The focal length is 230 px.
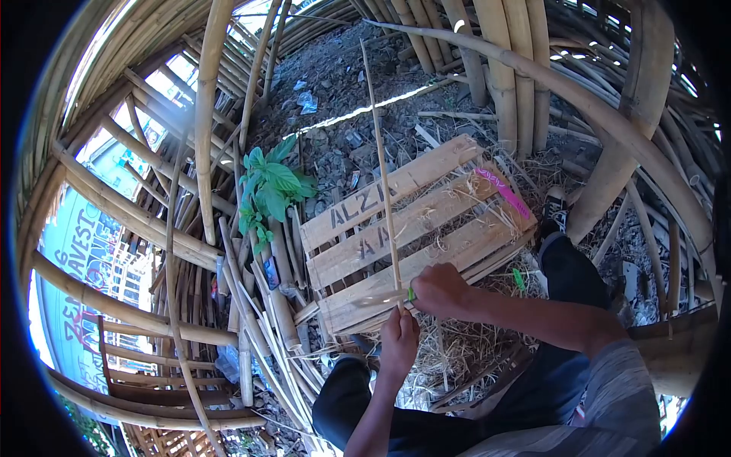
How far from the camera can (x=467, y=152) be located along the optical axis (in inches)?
23.71

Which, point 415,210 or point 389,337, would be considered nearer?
point 389,337

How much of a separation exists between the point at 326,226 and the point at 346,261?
132 mm

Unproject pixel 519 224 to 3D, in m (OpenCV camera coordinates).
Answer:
(0.344, 0.001, 0.477)

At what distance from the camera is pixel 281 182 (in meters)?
1.059

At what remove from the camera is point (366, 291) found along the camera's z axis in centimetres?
55.5

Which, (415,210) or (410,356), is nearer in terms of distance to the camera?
(410,356)

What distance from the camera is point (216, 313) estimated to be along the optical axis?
1282mm

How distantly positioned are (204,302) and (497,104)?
6.792 feet

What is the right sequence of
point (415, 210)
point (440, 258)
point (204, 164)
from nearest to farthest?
1. point (440, 258)
2. point (415, 210)
3. point (204, 164)

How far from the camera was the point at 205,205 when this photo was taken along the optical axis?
2.939ft

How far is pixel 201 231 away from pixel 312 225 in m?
1.248

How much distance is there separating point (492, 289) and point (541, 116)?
2.422 feet

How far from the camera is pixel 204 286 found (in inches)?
52.22

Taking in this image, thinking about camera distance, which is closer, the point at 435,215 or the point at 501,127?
the point at 435,215

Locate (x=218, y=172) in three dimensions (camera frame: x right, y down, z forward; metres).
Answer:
(-1.403, -0.470, 1.737)

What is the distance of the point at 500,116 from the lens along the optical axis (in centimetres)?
71.0

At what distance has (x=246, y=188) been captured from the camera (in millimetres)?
1179

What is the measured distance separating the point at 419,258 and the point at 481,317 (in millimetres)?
239

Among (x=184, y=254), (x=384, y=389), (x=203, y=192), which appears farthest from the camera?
(x=184, y=254)

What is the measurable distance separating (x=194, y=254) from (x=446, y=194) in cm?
138.8

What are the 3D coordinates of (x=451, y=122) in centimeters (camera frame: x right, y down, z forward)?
(43.2, -57.2, 117.5)

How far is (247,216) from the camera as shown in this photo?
3.811ft
